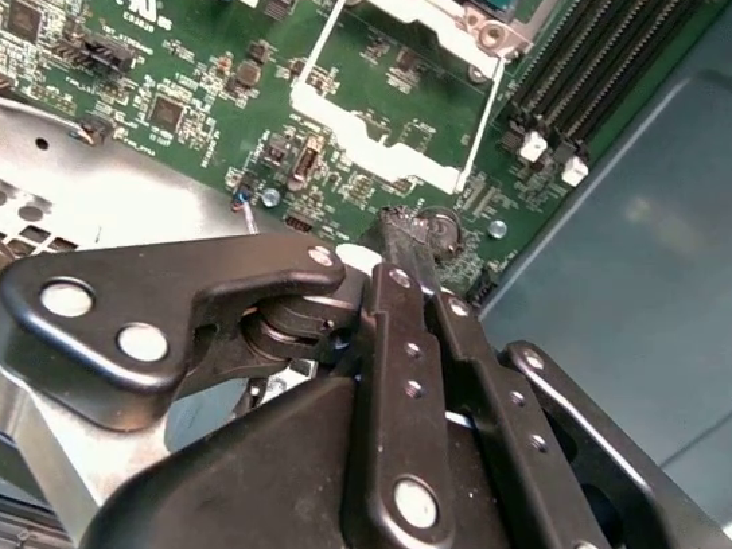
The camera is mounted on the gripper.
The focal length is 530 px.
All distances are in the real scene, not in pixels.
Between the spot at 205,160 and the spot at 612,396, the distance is 0.177 metres.
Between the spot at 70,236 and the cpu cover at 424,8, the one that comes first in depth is the cpu cover at 424,8.
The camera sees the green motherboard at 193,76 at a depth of 0.204 metres.
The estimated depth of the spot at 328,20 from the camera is 0.188 metres.
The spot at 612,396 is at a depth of 0.164 metres.
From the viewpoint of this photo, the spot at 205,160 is 0.222 metres away.
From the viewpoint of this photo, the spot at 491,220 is 0.237 metres away.
